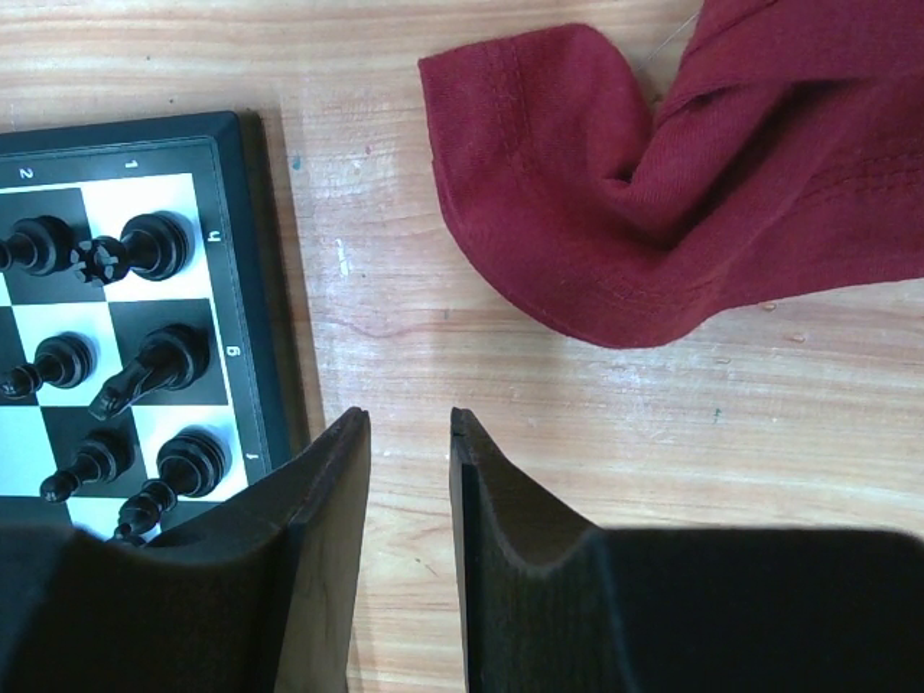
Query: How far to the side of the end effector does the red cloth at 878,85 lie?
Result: Right by 7.9cm
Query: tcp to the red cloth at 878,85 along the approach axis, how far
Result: 1.6cm
